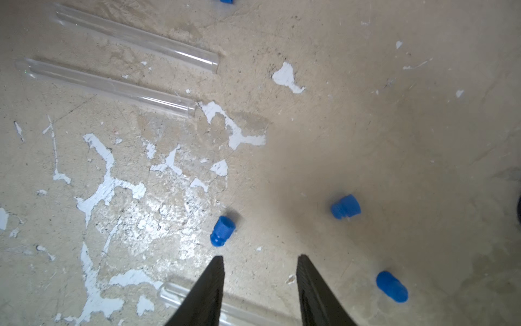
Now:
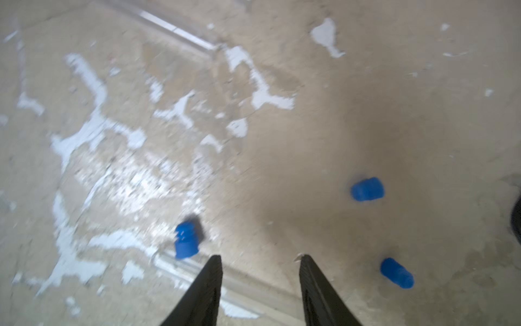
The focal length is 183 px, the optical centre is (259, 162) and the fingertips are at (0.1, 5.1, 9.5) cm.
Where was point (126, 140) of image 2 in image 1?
[131, 193]
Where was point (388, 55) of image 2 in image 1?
[347, 80]
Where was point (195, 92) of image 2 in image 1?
[181, 145]
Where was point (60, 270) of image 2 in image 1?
[88, 308]
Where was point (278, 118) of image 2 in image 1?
[253, 154]
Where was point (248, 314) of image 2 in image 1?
out of view
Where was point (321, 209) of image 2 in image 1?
[305, 230]
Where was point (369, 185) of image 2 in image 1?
[346, 202]
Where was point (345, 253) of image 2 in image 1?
[336, 270]
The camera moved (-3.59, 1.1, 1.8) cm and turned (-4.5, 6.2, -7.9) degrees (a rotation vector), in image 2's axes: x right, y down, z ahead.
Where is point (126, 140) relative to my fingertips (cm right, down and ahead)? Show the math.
In image 1: (131, 193)
Lens distortion: small
With the camera's turn undone = (131, 193) rotated by (4.5, -6.2, 7.9) degrees = (98, 160)
Disparity in x = 98 - 126 = -28 px
Pixels from centre = 98 - 259 = -161 px
Depth = (focal length × move right - pixels from centre × move ahead) / disparity = (183 × (-3.59) - (-161) × 1.8) / (-28) = (-656.97 - (-289.8)) / (-28) = -367.17 / (-28) = 13.1 cm
Right of the camera = (x - centre x) × depth / focal length = (126 - 259) × 13.1 / 183 = -9.5 cm
Down from the camera = (y - centre y) × depth / focal length = (140 - 162) × 13.1 / 183 = -1.6 cm
Offset = (right, down, depth) - fingertips = (-9.5, -1.6, 13.1) - (0.1, 5.1, 9.5) = (-9.6, -6.7, 3.6) cm
If I closed now, would that point be between the fingertips? no
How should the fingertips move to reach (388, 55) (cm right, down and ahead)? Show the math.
In image 1: (347, 80)
Lens distortion: small
With the camera's turn undone = (347, 80) rotated by (4.5, -6.2, 7.9) degrees = (337, 78)
Disparity in x = 337 - 388 = -51 px
Pixels from centre = 337 - 259 = 78 px
Depth = (focal length × move right - pixels from centre × move ahead) / disparity = (183 × (-3.59) - 78 × 1.8) / (-51) = (-656.97 - 140.4) / (-51) = -797.37 / (-51) = 15.6 cm
Right of the camera ≈ 11.1 cm
Down from the camera ≈ -8.5 cm
Offset = (right, down, depth) - fingertips = (11.1, -8.5, 15.6) - (0.1, 5.1, 9.5) = (11.0, -13.6, 6.1) cm
If I closed now, would that point be between the fingertips? no
